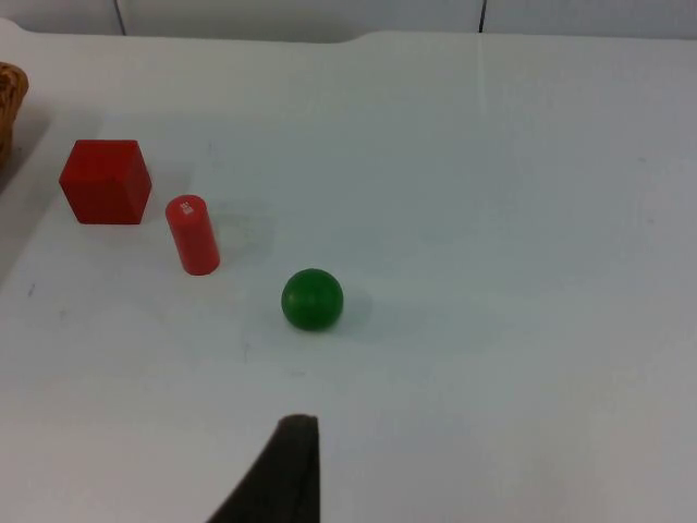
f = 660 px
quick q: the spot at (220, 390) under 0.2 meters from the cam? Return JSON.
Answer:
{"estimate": false}
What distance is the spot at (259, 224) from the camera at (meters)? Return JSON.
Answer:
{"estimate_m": 0.55}
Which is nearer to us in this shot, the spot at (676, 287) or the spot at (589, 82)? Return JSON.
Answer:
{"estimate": "spot at (676, 287)"}
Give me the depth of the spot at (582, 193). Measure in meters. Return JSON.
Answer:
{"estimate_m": 0.57}
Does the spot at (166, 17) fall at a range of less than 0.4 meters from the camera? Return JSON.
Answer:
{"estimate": false}
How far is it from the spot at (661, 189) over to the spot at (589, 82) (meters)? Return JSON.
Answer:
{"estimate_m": 0.16}
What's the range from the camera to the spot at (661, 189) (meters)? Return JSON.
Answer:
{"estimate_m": 0.57}
